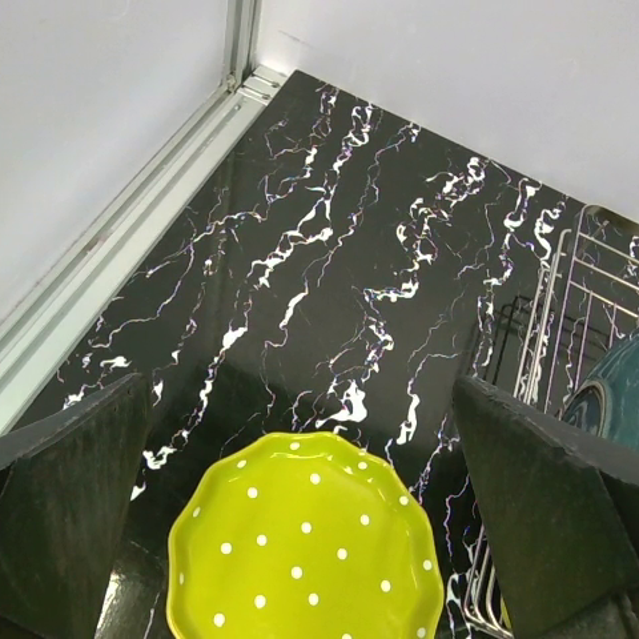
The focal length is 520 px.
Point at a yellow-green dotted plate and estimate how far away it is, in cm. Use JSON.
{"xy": [300, 539], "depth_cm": 37.5}
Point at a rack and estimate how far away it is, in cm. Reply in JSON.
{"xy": [593, 282], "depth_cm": 60.8}
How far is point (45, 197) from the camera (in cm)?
46.4
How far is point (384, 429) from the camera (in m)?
0.460
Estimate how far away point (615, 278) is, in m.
0.618
